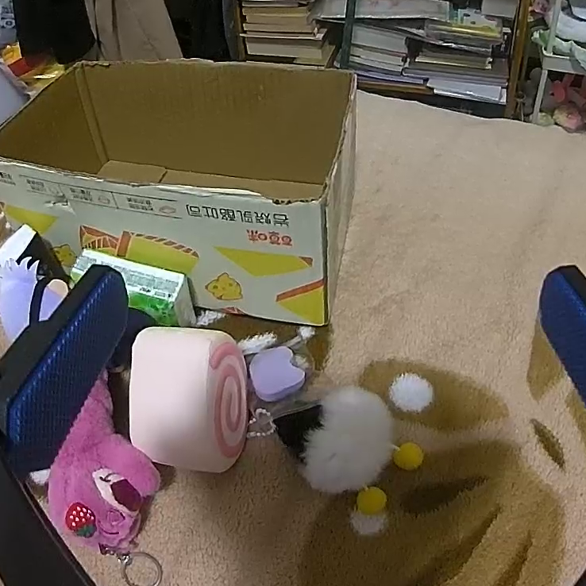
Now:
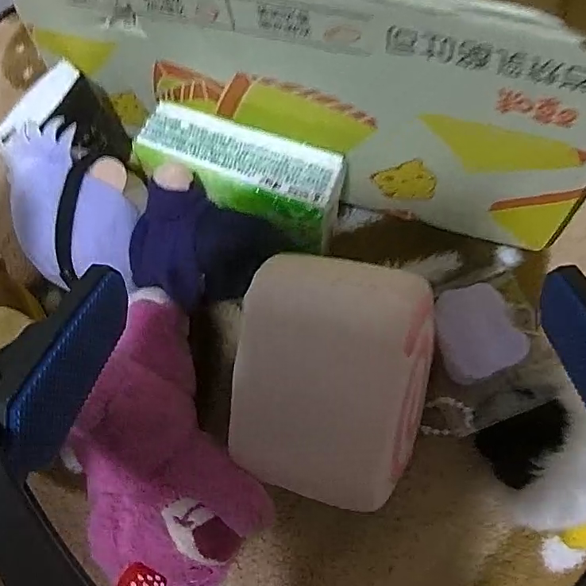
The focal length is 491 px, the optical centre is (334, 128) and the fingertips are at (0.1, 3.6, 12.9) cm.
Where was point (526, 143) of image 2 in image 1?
[274, 257]
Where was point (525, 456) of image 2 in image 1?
[301, 435]
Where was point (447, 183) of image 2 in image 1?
[246, 286]
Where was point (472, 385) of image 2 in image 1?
[273, 401]
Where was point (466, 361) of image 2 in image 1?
[265, 386]
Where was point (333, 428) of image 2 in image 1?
[180, 415]
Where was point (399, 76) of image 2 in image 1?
[200, 228]
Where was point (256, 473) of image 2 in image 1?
[148, 455]
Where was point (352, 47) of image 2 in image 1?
[173, 215]
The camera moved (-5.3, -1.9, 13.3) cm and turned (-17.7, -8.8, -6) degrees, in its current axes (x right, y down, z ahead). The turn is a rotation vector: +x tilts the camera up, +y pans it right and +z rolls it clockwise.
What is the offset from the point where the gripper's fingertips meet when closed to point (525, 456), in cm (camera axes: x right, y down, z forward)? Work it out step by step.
Match in image 1: (301, 435)
Lens distortion: large, but it mostly cancels out here
Corrected for the turn = (301, 435) rotated by (17.7, 8.8, 6) degrees = (356, 252)
Parallax in y = 252 − 456 = -204 px
Pixels from centre = 252 − 128 = 124 px
Depth = (focal length × move down − pixels from centre × move ahead) ÷ parallax = (491 × (-1.9) − 124 × 13.3) ÷ (-204) = (-932.9 − 1649.2) ÷ (-204) = -2582.1 ÷ (-204) = 12.7 cm
Right of the camera ≈ 6.3 cm
Down from the camera ≈ 10.9 cm
Offset = (right, down, depth) − fingertips = (6.3, 10.9, 12.7) − (0.1, 3.6, 12.9) = (6.2, 7.3, -0.2) cm
Between the fingers? no
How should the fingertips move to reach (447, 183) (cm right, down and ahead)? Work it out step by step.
Match in image 1: (246, 286)
Lens distortion: too large to triangulate
Estimated depth ≈ 17.2 cm
Right of the camera = (x − centre x) × depth ÷ focal length = (447 − 334) × 17.2 ÷ 491 = 4.0 cm
Down from the camera = (y − centre y) × depth ÷ focal length = (183 − 128) × 17.2 ÷ 491 = 1.9 cm
Offset = (right, down, depth) − fingertips = (4.0, 1.9, 17.2) − (0.1, 3.6, 12.9) = (3.9, -1.7, 4.3) cm
Between the fingers? no
